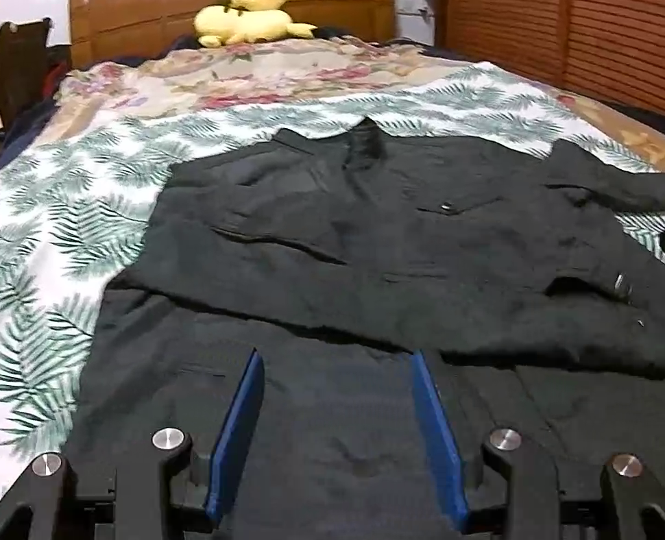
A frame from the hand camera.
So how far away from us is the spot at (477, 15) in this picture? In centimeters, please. Approx. 123.2 centimetres
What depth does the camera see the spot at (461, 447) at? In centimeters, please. Approx. 7.8 centimetres
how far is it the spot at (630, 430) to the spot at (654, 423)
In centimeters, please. Approx. 2.1 centimetres
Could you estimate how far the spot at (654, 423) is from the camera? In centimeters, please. Approx. 19.7 centimetres
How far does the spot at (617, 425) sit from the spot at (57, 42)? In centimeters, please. Approx. 204.1 centimetres
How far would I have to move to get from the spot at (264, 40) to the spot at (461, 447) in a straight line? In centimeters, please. Approx. 157.3 centimetres
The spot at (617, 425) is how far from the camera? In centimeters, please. Approx. 20.3 centimetres
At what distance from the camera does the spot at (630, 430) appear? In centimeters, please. Approx. 19.8 centimetres
